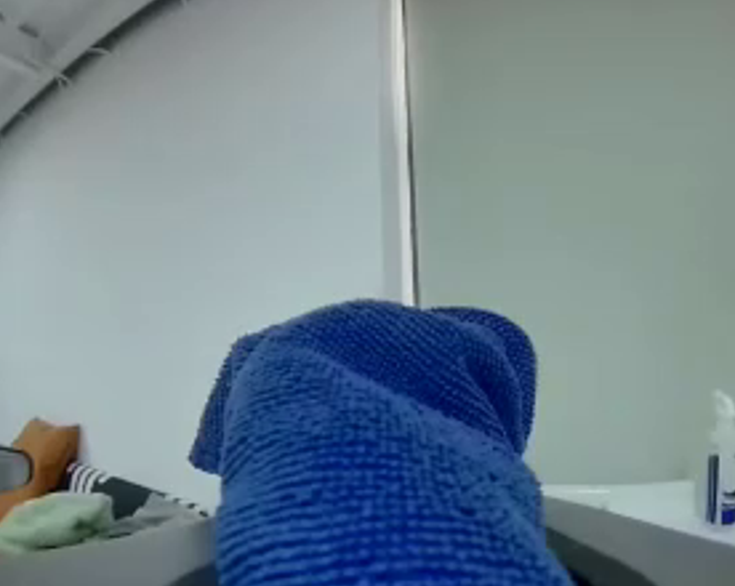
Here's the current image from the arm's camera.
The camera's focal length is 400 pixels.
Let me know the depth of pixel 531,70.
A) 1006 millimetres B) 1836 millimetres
A
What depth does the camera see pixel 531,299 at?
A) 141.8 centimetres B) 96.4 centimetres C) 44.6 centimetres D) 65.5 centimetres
B
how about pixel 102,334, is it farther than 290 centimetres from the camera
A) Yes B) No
B
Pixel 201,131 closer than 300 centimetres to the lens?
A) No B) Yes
B
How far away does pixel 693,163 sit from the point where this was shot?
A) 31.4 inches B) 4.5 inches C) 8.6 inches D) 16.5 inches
A
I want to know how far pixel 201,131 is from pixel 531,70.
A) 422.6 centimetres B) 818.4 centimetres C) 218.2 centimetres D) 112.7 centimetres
D
